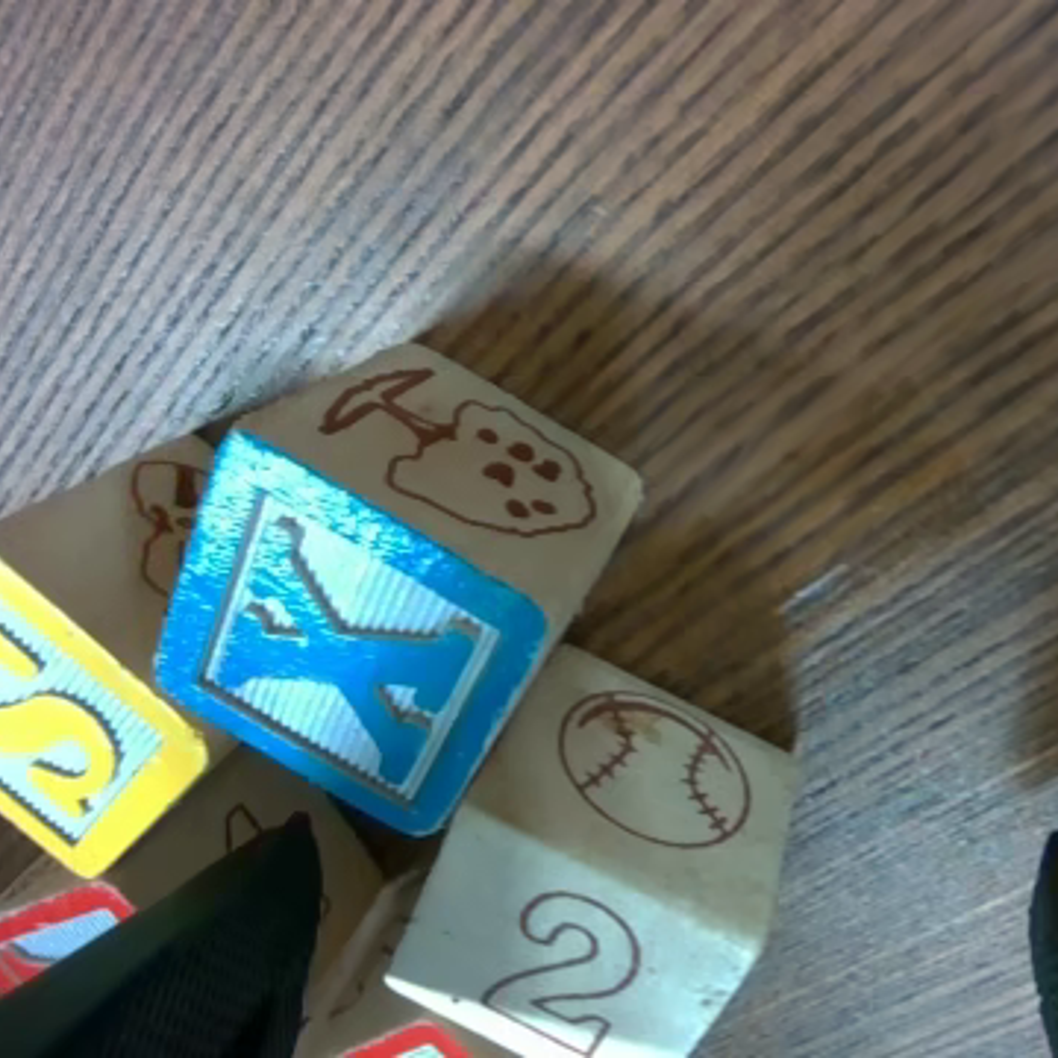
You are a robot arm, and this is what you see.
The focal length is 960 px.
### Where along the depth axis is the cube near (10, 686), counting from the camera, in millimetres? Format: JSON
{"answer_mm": 91}

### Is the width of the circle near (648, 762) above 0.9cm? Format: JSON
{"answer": true}

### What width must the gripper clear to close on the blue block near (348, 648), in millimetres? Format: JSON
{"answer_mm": 29}

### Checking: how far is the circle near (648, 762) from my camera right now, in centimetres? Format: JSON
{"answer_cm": 9.6}

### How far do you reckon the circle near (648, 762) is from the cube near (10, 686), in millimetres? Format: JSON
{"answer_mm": 62}

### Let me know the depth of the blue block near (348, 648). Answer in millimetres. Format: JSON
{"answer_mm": 79}

